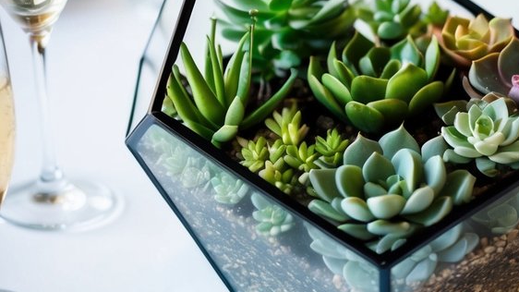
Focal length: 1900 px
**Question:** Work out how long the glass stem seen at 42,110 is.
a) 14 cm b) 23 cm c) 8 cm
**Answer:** c) 8 cm

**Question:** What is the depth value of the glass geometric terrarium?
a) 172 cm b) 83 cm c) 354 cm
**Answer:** b) 83 cm

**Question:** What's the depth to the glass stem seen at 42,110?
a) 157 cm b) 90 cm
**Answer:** b) 90 cm

